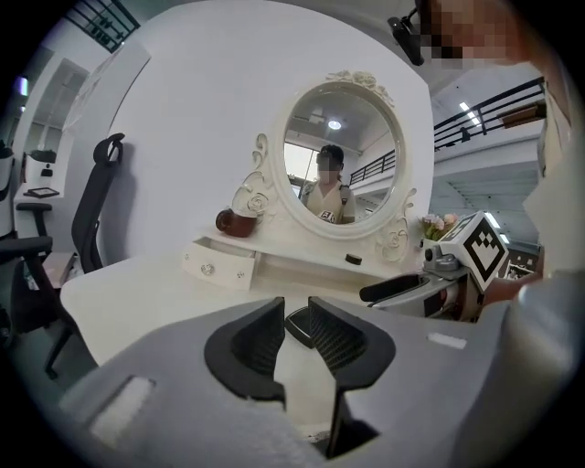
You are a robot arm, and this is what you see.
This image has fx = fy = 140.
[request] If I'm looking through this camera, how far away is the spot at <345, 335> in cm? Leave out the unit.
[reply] 6.2
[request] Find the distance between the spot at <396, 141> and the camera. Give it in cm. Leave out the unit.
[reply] 43.8
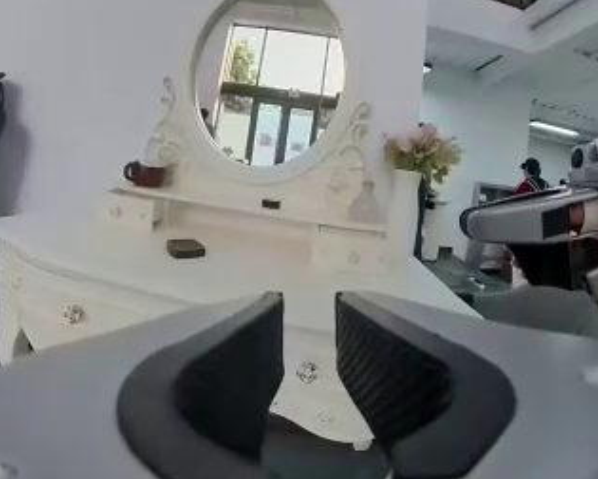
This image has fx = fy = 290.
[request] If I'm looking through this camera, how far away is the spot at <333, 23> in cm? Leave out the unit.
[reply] 68.9
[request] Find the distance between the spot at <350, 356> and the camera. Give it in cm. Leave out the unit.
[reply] 11.4
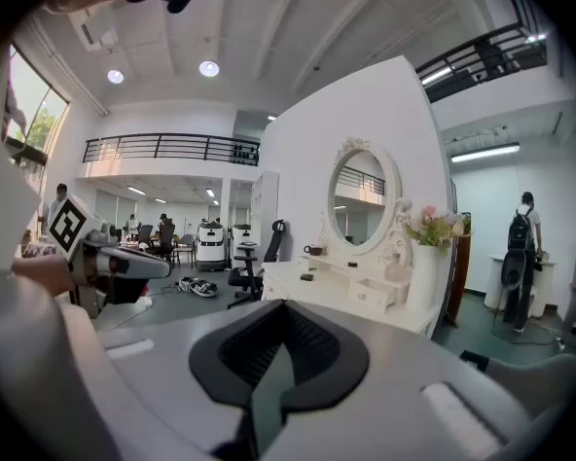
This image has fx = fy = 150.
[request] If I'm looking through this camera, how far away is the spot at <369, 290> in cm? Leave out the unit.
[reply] 46.1
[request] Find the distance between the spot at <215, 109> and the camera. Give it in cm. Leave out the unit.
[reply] 351.7
